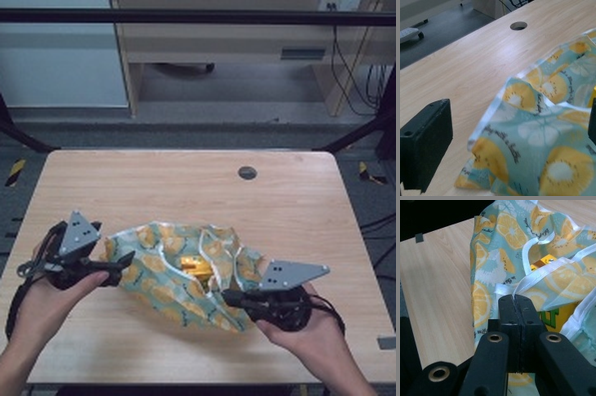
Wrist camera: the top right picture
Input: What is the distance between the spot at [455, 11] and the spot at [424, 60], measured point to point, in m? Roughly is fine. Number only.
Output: 1.81
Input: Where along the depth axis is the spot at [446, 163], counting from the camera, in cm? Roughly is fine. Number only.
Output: 28
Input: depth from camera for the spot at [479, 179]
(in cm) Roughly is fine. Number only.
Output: 23
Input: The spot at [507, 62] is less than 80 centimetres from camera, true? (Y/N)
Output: Y
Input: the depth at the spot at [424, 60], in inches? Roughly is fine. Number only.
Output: 18
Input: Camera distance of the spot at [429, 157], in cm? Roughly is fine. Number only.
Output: 7
